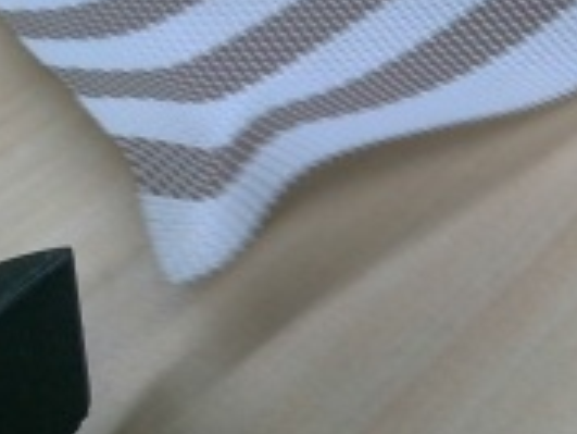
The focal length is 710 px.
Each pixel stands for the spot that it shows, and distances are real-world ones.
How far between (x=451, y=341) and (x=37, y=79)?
0.296 ft

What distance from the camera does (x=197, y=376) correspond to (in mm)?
109

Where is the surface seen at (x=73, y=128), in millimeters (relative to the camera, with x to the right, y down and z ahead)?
(-38, -16, 133)

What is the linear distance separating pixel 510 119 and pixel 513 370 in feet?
0.16

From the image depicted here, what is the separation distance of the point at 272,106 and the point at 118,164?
0.03 meters

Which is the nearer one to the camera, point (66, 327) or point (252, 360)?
point (66, 327)

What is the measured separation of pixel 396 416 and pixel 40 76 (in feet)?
0.30

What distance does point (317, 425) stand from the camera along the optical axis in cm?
10.4

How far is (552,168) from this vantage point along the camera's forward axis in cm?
12.3

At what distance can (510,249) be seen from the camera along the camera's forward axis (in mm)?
116

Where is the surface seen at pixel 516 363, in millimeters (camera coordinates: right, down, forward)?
(36, 23, 107)

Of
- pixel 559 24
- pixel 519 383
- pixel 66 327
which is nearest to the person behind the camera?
pixel 66 327

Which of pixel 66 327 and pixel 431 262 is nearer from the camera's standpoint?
pixel 66 327

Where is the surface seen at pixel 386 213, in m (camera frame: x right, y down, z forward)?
(0.017, -0.001, 0.120)

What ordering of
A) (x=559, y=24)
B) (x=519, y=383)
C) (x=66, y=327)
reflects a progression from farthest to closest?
(x=559, y=24), (x=519, y=383), (x=66, y=327)

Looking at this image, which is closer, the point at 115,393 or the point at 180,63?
the point at 115,393

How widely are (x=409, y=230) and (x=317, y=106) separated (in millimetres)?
30

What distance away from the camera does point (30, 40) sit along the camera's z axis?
0.465 ft

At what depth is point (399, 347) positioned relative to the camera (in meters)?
0.11

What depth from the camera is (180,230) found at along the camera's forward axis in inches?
4.72

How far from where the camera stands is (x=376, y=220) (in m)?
0.12

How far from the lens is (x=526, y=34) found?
5.30 inches

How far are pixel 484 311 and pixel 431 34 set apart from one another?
5.7 cm
